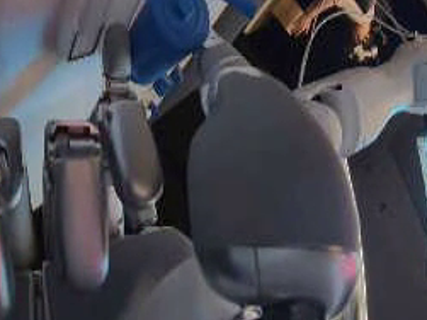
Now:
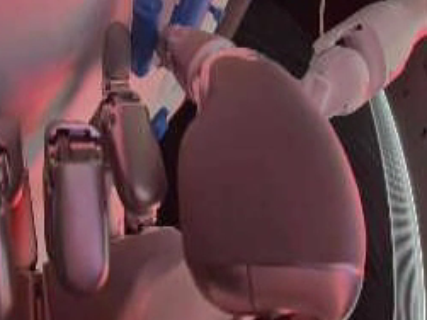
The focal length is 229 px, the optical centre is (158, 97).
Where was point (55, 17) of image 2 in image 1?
out of view
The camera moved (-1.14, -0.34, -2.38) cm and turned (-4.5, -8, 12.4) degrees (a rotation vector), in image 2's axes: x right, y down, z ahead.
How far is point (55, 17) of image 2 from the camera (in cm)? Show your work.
Match in image 1: out of view, so can't triangulate
Estimated depth ≈ 8.8 cm
